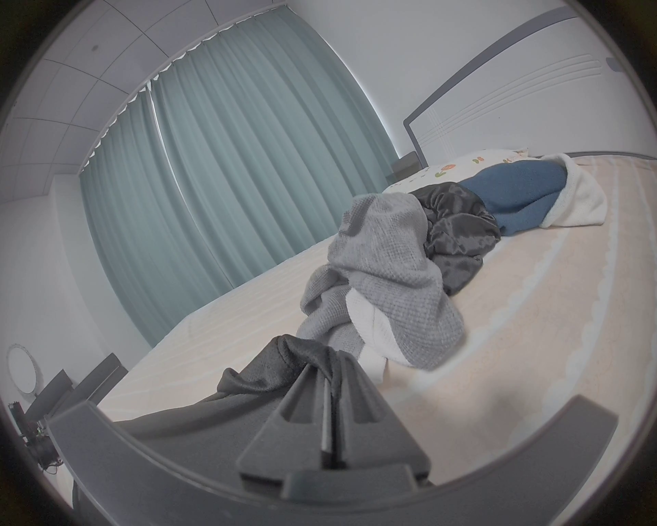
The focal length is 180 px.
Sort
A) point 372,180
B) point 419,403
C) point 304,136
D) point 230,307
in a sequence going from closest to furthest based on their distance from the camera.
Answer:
point 419,403, point 230,307, point 304,136, point 372,180

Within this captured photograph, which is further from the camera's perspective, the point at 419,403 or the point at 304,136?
the point at 304,136

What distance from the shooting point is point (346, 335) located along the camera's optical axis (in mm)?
177

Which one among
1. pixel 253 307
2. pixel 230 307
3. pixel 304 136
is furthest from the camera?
pixel 304 136

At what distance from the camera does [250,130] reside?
43.38 inches

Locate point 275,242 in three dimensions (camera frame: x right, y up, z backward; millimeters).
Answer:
(-408, 159, -1331)

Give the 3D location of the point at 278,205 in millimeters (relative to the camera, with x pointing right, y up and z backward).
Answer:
(-377, 434, -1272)

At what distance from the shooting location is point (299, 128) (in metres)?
1.14

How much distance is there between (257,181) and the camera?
1.21 m

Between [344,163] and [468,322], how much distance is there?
139.8 cm

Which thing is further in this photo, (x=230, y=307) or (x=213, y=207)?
(x=213, y=207)

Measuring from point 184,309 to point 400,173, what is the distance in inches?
89.65

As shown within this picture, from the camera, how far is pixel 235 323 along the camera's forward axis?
43.2 centimetres

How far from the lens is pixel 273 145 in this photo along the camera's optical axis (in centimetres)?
115.3

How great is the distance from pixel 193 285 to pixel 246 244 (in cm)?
67.4

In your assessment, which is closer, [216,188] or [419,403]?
[419,403]

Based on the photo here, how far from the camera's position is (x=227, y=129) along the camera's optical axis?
1.07m

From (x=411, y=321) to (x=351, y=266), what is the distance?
0.09m

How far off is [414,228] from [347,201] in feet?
4.02

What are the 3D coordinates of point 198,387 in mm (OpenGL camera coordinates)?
(-214, -206, -214)

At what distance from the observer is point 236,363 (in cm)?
24.2

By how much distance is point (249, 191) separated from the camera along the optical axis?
1224 mm

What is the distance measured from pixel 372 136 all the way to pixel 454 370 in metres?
1.63
